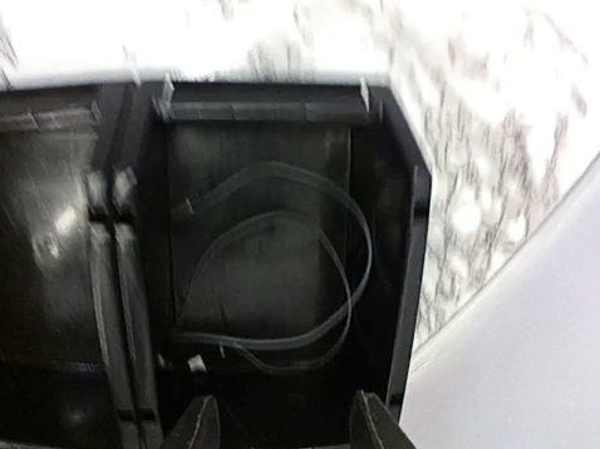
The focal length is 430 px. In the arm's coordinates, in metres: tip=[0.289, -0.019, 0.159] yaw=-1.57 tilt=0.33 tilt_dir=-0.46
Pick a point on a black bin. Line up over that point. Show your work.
Black bin: pixel (6, 294)
Going straight down, the gripper lands at: (243, 249)
Error right in the image ≈ -0.147 m
Error up in the image ≈ -0.026 m
Image right, in the arm's axes = (cos(yaw), sin(yaw)) = (cos(-1.57), sin(-1.57)) = (0.001, -1.000)
Image up, in the arm's axes = (-sin(yaw), cos(yaw)) = (1.000, 0.001)
Move = error right × image right + error up × image up = -0.147 × (0.001, -1.000) + (-0.026) × (1.000, 0.001) = (-0.026, 0.147) m
Goal = tip + move = (0.289, -0.019) + (-0.026, 0.147) = (0.263, 0.128) m
Length of the move = √((-0.026)² + 0.147²) = 0.149 m
Already lined up (within 0.02 m)? 0.149 ≥ 0.02, so no
